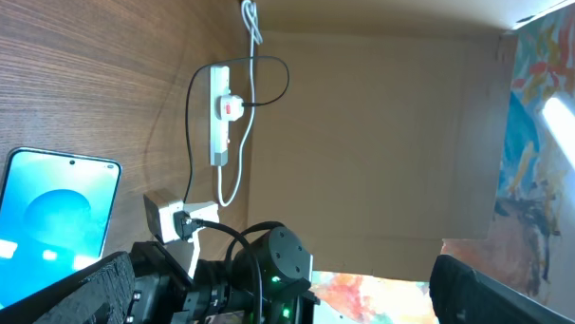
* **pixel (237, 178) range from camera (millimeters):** 855
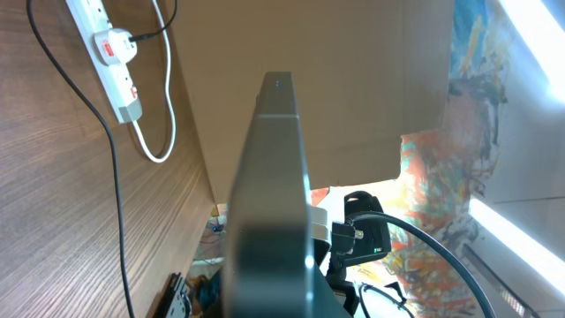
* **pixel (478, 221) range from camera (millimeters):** 2538
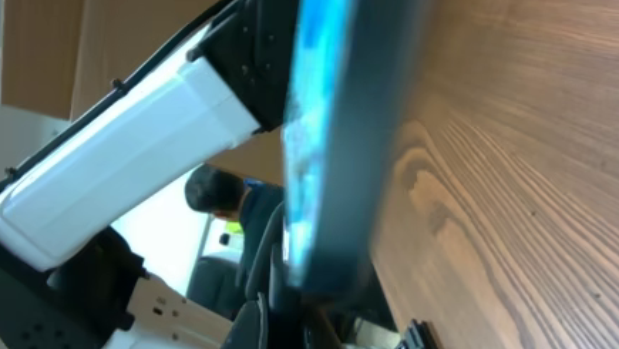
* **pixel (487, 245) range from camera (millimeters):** 511
